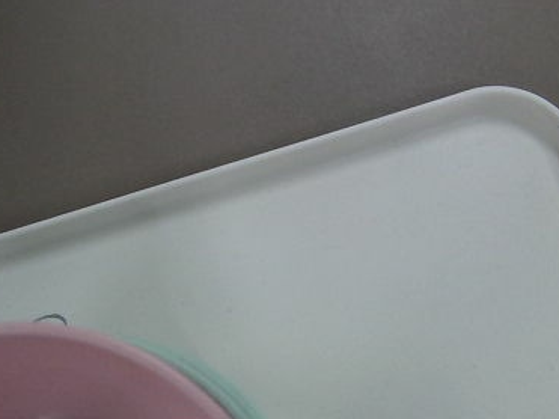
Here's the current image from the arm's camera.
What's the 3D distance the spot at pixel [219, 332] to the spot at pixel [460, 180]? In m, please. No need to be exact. 0.12 metres.
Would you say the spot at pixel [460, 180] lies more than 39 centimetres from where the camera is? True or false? False.
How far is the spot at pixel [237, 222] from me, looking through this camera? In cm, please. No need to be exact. 29 centimetres.
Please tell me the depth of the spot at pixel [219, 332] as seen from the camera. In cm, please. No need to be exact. 28 centimetres.
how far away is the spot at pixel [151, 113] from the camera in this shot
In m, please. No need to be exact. 0.30 metres.
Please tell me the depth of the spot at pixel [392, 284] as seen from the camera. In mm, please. 281 millimetres.
